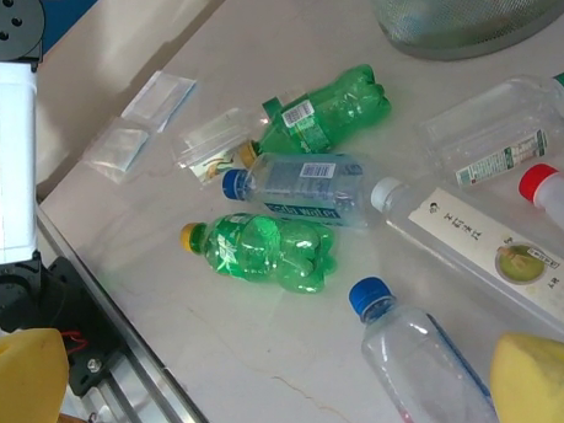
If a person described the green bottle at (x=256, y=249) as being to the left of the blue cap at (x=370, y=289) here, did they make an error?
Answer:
no
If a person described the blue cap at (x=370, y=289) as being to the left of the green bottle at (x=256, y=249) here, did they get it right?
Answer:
no
